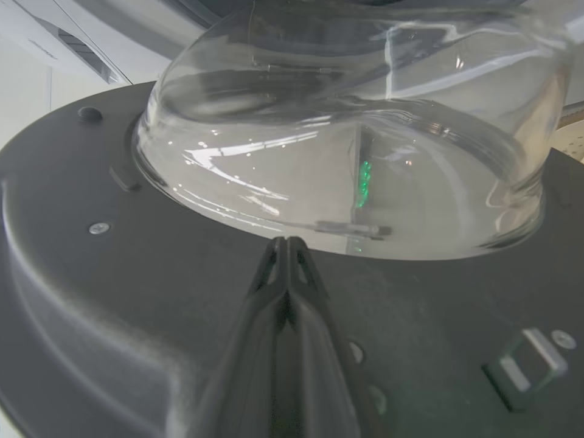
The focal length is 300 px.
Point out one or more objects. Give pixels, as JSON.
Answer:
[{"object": "glass bowl", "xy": [343, 151]}]

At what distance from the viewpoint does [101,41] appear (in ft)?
1.07

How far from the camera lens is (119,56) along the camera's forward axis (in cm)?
35.5

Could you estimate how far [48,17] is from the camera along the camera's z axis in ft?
0.96

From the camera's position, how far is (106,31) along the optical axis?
1.010 ft
